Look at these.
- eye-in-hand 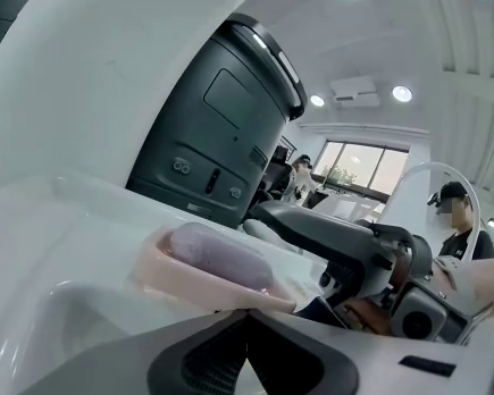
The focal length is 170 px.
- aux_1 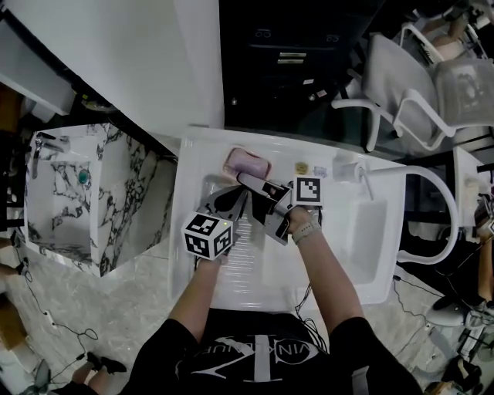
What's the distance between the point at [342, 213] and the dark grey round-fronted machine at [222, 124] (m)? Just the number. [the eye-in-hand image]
0.822

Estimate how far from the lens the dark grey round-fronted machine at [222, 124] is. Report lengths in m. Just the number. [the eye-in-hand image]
0.502

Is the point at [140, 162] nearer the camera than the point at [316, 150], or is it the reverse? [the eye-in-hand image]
point at [140, 162]

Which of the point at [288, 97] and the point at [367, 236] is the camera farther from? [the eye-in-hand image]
point at [288, 97]

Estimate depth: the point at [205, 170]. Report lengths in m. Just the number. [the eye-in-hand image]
0.514

